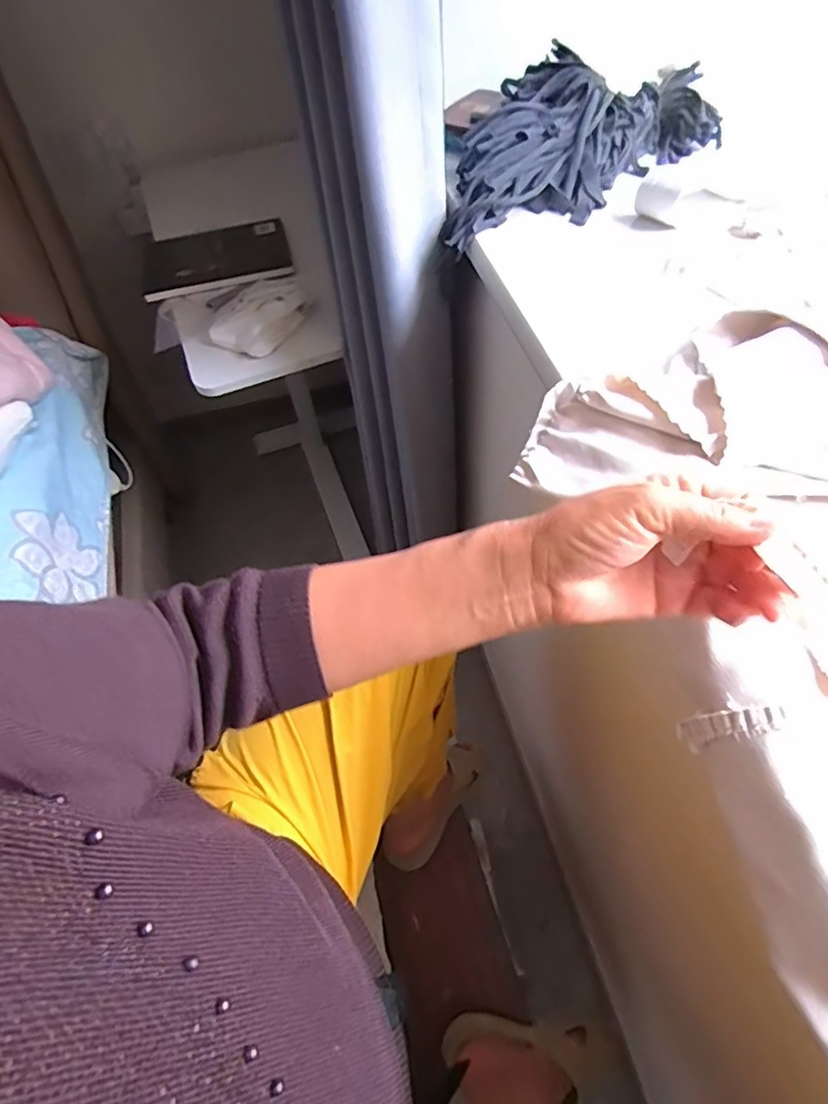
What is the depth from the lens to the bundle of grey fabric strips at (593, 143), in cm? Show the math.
Edges: (440, 230), (700, 77)
True size across the line of sight ≈ 34.7 cm
Apparent size = √((700 − 440)² + (230 − 77)²) = 302 px
Focal length ≈ 560 px
Distance from the camera = focal length × true size / apparent size = 560 × 34.7 / 302 = 64.3 cm
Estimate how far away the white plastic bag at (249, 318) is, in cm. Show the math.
Edges: (204, 304), (306, 304)
True size across the line of sight ≈ 15.4 cm
Apparent size = 306 − 204 = 102 px
Distance from the camera = focal length × true size / apparent size = 560 × 15.4 / 102 = 84.5 cm
